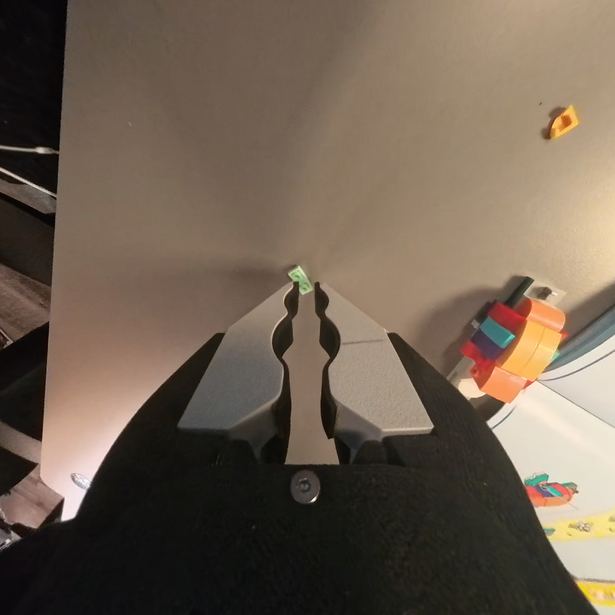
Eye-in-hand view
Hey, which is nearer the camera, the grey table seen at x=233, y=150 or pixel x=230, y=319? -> The grey table seen at x=233, y=150.
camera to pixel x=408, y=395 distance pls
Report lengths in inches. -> 2.9 in.
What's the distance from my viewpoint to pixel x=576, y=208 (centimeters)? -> 11.6 cm.
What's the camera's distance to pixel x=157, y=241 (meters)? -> 0.172 m.
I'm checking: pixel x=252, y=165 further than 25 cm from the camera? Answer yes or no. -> No.
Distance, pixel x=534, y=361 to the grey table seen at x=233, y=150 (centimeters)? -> 18.3 cm.
